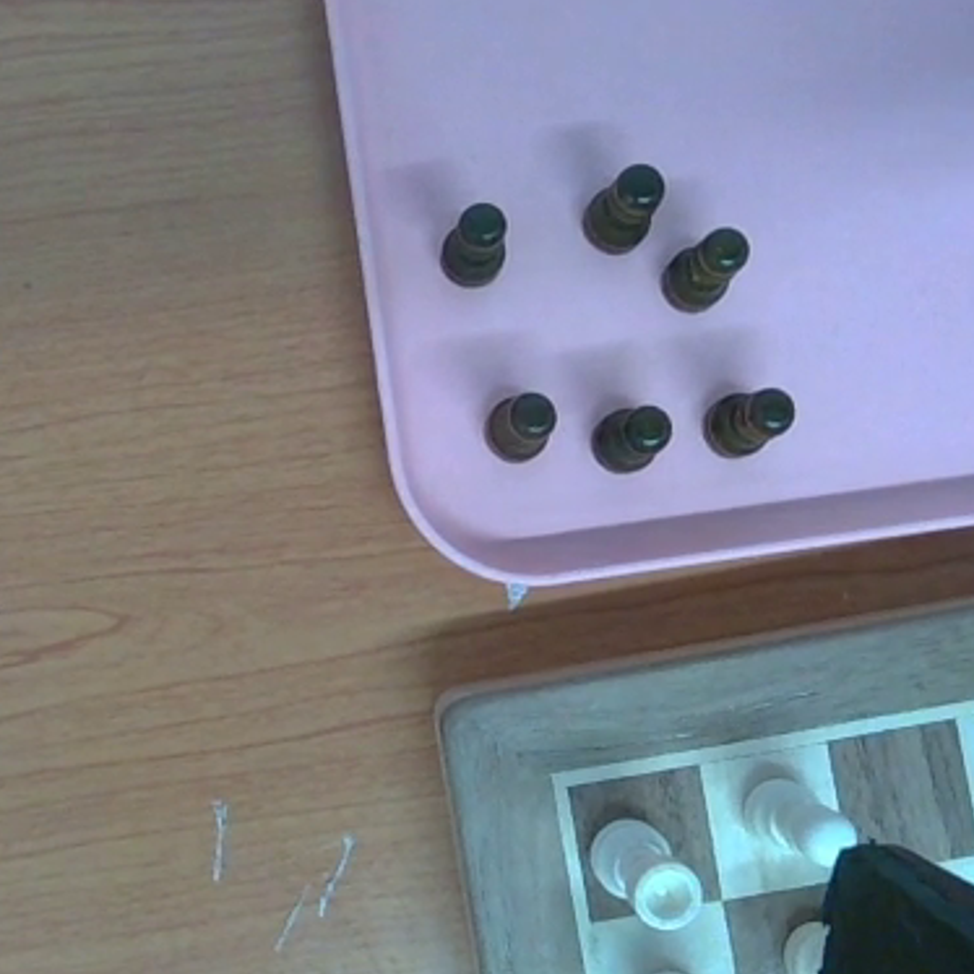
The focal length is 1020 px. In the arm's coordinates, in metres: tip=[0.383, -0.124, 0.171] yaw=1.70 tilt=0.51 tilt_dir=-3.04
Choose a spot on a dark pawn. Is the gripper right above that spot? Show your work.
Dark pawn: at (701, 274)
Going straight down, the gripper lands at: (348, 727)
Offset right in the picture ≈ 0.083 m
Offset up in the picture ≈ 0.106 m
Picture right, in the arm's axes = (cos(yaw), sin(yaw)) = (cos(1.70), sin(1.70)) = (-0.129, 0.992)
Picture up, in the arm's axes = (-sin(yaw), cos(yaw)) = (-0.992, -0.129)
Move = offset right * picture right + offset up * picture up = 0.083 * (-0.129, 0.992) + 0.106 * (-0.992, -0.129) = (-0.116, 0.069) m
Target = tip + move = (0.383, -0.124) + (-0.116, 0.069) = (0.267, -0.055) m
Length of the move = sqrt((-0.116)^2 + 0.069^2) = 0.135 m
Lined up (within 0.02 m)? 0.135 >= 0.02, so no
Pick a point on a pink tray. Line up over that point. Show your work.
Pink tray: at (933, 105)
Going straight down, the gripper lands at: (348, 727)
Offset right in the picture ≈ 0.150 m
Offset up in the picture ≈ 0.156 m
Picture right, in the arm's axes = (cos(yaw), sin(yaw)) = (cos(1.70), sin(1.70)) = (-0.129, 0.992)
Picture up, in the arm's axes = (-sin(yaw), cos(yaw)) = (-0.992, -0.129)
Move = offset right * picture right + offset up * picture up = 0.150 * (-0.129, 0.992) + 0.156 * (-0.992, -0.129) = (-0.174, 0.129) m
Target = tip + move = (0.383, -0.124) + (-0.174, 0.129) = (0.209, 0.005) m
Length of the move = sqrt((-0.174)^2 + 0.129^2) = 0.217 m
Lined up to begin with (within 0.02 m)? 0.217 >= 0.02, so no
